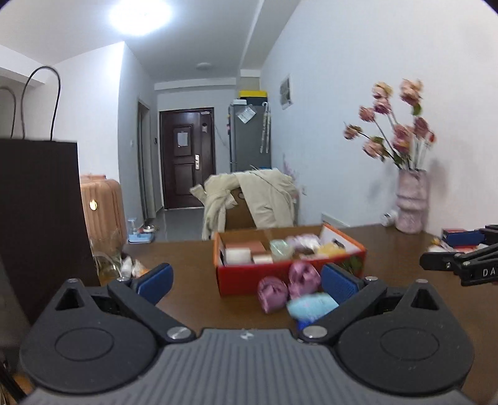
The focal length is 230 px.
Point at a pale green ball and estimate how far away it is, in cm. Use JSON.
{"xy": [280, 249], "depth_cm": 55.0}
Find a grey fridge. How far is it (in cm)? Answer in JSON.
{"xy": [249, 134], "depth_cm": 307.8}
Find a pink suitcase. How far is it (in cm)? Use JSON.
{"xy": [103, 209], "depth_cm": 53.3}
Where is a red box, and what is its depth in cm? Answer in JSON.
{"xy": [249, 280], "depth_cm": 43.1}
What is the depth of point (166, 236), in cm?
308.5
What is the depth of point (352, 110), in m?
1.170
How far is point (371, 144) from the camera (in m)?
0.724
